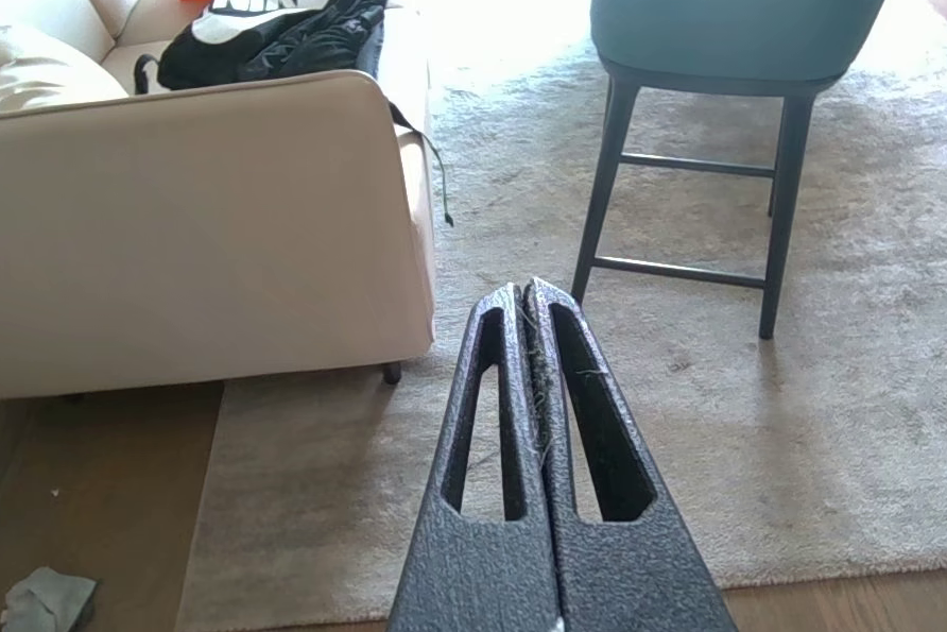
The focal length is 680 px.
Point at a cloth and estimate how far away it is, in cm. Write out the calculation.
Pixel: (47, 611)
Edge pixels: (4, 605), (76, 623)
Size in the image = √((76 - 4)² + (623 - 605)²) = 74 px
Physical size ≈ 11.6 cm
Distance from the camera = focal length · physical size / size in the image = 680 · 11.6 / 74 = 106.6 cm
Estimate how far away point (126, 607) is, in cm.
110.0
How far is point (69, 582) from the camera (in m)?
1.102
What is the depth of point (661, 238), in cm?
151.1
